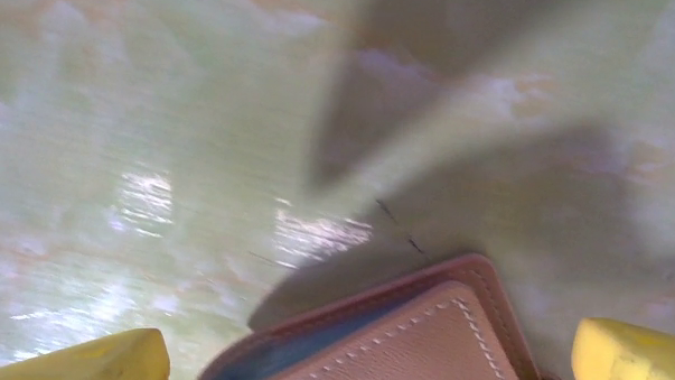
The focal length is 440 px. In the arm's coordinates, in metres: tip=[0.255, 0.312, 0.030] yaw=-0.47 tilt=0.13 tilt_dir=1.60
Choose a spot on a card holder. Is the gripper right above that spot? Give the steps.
Card holder: pixel (416, 359)
Spot straight below the gripper: (369, 344)
Offset right in the image ≈ 0.010 m
Offset up in the image ≈ -0.005 m
Image right, in the arm's axes = (cos(yaw), sin(yaw)) = (cos(-0.47), sin(-0.47)) = (0.892, -0.453)
Image up, in the arm's axes = (-sin(yaw), cos(yaw)) = (0.453, 0.892)
Move = offset right × image right + offset up × image up = 0.010 × (0.892, -0.453) + (-0.005) × (0.453, 0.892) = (0.007, -0.009) m
New position = tip + move = (0.255, 0.312) + (0.007, -0.009) = (0.262, 0.303) m
Distance to move = √(0.007² + (-0.009)²) = 0.011 m
Lined up (within 0.02 m)? 0.011 < 0.02, so yes
